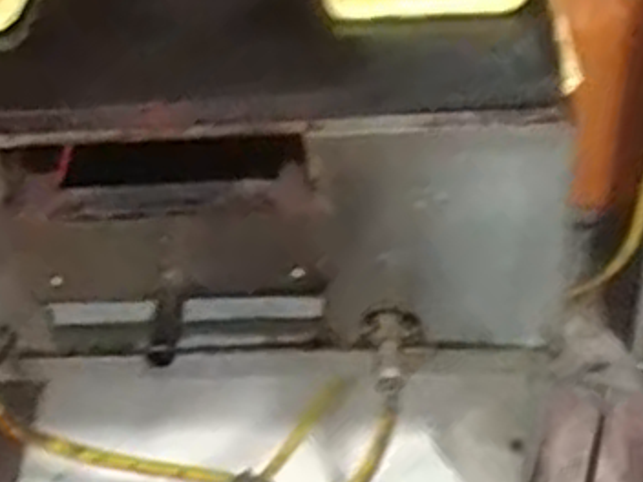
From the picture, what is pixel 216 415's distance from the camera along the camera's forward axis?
5.398ft

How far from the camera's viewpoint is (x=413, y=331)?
3.361ft

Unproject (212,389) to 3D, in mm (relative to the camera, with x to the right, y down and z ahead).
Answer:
(-155, 212, 1634)

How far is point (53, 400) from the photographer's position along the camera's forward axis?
61.86 inches

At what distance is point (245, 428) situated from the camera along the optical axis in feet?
5.380

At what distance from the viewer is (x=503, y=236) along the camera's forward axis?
963 millimetres

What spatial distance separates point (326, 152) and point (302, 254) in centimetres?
11.7

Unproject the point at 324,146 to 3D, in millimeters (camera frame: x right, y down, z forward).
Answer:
(2, -74, 891)

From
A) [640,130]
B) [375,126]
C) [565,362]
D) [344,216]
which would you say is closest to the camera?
[375,126]

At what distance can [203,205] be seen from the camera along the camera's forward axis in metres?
0.942

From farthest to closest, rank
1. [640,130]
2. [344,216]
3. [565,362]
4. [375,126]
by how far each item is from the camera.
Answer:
1. [640,130]
2. [565,362]
3. [344,216]
4. [375,126]

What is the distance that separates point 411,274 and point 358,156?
0.466 feet

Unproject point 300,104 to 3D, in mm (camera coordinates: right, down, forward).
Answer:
(-16, -104, 864)

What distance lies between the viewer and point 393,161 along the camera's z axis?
0.893 m

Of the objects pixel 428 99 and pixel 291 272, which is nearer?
pixel 428 99

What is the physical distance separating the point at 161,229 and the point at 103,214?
51mm

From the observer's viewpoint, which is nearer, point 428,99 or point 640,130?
point 428,99

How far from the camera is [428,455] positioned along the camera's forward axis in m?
1.539

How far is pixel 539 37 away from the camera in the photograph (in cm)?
90.8

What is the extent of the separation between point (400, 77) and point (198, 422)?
87.5 centimetres

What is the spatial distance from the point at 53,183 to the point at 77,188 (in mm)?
20
